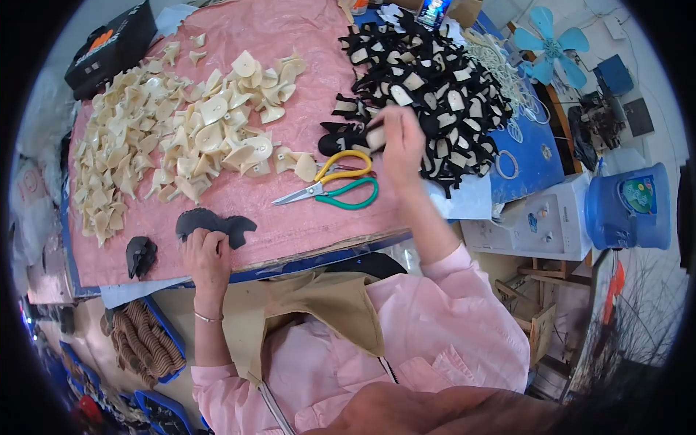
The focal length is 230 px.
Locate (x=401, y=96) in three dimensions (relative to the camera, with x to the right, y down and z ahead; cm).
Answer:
(9.6, -21.8, 35.3)

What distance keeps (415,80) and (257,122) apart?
31.8 cm

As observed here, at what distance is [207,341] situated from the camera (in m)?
0.276

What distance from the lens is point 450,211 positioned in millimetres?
439

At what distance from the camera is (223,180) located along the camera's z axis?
384 millimetres

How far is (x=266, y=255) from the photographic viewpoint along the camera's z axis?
1.274 ft

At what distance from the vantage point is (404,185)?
0.986 ft

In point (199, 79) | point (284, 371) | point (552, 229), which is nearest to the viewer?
point (284, 371)

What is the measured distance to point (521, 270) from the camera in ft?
3.963

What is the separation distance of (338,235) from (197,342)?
0.328 m

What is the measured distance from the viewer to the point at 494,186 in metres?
0.466

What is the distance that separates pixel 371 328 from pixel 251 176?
32.9cm

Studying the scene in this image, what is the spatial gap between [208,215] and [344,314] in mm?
273

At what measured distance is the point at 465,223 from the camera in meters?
1.064

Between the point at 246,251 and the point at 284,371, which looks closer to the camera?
the point at 284,371

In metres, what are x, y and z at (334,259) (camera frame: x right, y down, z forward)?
(-0.031, 0.093, 0.494)

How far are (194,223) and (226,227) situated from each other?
6.0cm

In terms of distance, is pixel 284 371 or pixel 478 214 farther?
pixel 478 214

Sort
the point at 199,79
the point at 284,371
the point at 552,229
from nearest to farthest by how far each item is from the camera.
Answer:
the point at 284,371, the point at 199,79, the point at 552,229

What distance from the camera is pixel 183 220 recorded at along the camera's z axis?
1.028 feet

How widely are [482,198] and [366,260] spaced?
0.314m

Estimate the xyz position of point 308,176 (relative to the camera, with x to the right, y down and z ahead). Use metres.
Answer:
(-0.068, -0.070, 0.378)

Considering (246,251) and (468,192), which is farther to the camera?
(468,192)
